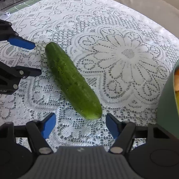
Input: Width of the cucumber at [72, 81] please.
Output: ~37 millimetres.
